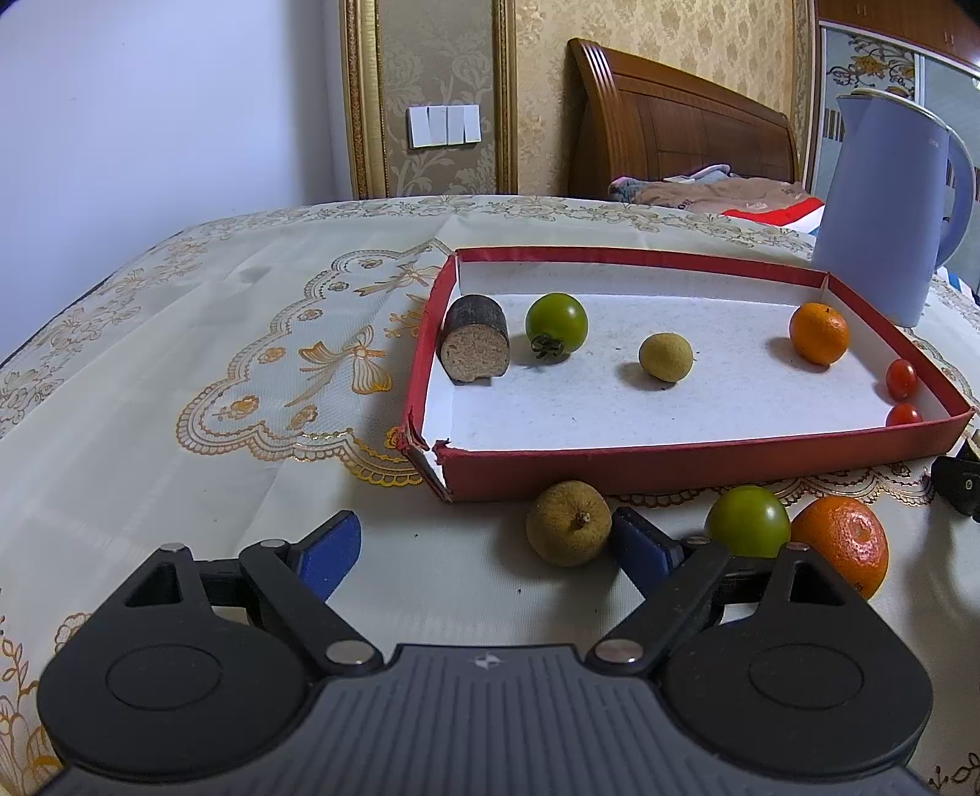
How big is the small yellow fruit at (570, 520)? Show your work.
Physical size ≈ 2.8 cm
Edges: (548, 561), (589, 486)
Size in pixels = sqrt((589 - 548)^2 + (561 - 486)^2) = 85 px
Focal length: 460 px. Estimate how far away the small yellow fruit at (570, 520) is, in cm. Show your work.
Distance = focal length * physical size / size in pixels = 460 * 2.8 / 85 = 15.2 cm
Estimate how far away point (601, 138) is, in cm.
102.6
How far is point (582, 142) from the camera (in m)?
1.078
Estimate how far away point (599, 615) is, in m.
0.133
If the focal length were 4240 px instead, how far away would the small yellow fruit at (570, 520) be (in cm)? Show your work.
Distance = focal length * physical size / size in pixels = 4240 * 2.8 / 85 = 139.7 cm
